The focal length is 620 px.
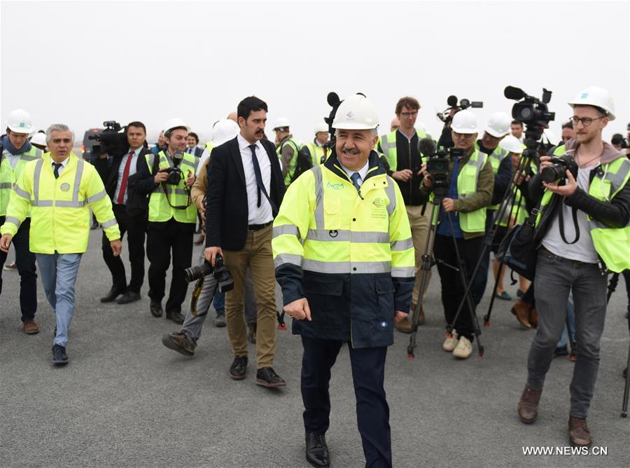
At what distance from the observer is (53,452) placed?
356 centimetres

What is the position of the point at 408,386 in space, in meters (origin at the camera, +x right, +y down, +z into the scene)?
(0.71, 1.16, 4.73)

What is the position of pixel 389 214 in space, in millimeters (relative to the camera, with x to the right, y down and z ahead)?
(393, -105, 3271)

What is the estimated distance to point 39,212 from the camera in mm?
5109

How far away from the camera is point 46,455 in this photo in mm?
3531

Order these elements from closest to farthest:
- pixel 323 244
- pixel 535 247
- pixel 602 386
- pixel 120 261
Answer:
pixel 323 244, pixel 535 247, pixel 602 386, pixel 120 261

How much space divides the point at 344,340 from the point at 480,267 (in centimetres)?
279

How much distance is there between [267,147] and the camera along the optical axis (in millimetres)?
4887

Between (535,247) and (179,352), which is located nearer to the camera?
(535,247)

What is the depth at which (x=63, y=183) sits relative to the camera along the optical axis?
515 cm

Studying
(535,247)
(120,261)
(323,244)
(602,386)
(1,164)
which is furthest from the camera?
(120,261)

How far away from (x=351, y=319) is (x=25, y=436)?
7.11ft

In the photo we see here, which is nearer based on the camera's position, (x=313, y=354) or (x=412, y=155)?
(x=313, y=354)

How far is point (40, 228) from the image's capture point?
507 centimetres

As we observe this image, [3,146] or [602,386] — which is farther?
[3,146]

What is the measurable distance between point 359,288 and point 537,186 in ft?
5.36

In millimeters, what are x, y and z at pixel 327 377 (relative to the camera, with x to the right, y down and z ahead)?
(68, 800, 3457)

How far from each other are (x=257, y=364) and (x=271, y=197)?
4.33 ft

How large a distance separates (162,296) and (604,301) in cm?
430

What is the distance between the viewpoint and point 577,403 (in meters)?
3.93

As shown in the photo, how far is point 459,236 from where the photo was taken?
540 centimetres

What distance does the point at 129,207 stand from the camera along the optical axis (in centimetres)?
661

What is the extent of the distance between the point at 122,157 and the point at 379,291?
15.6ft
